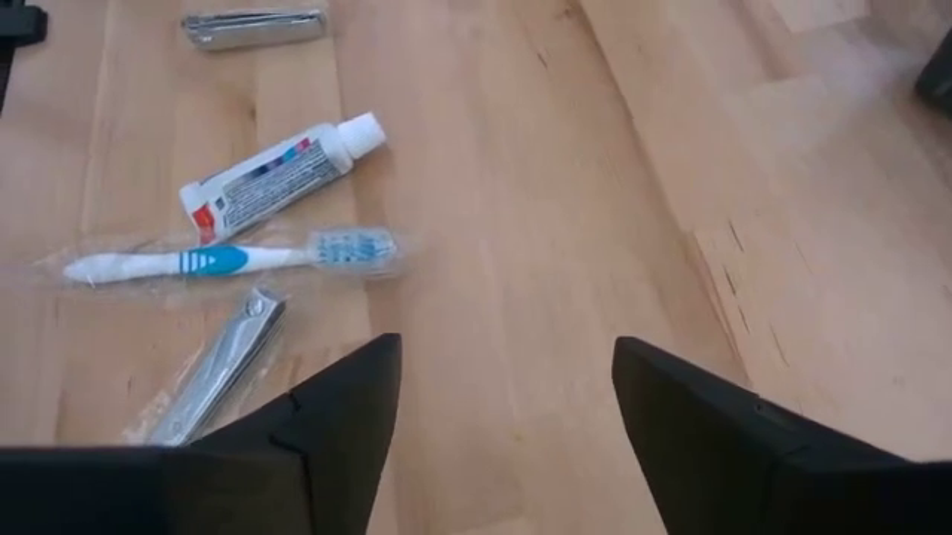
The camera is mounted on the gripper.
> In image coordinates, must the white toothpaste tube at (280, 173) move up or down to reach the blue-and-white toothbrush at (225, 263)?
down
> Hey, if someone wanted to slide the blue-and-white toothbrush at (225, 263) so it lines up with the gripper, would they push it right or left in the photo?
right
> Seen in this image, does the white toothpaste tube at (280, 173) lie right or left of the gripper?
left
